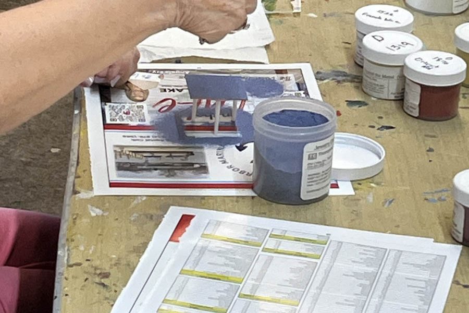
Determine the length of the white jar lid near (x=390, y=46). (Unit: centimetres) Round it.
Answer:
Roughly 7 centimeters
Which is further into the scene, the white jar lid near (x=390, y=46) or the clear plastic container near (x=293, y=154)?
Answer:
The white jar lid
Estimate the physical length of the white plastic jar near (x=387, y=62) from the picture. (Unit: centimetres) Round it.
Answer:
Roughly 8 centimeters
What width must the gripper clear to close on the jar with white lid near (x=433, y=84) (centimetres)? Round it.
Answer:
Roughly 7 centimeters
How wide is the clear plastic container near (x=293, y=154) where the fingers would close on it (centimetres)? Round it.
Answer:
Roughly 7 centimeters
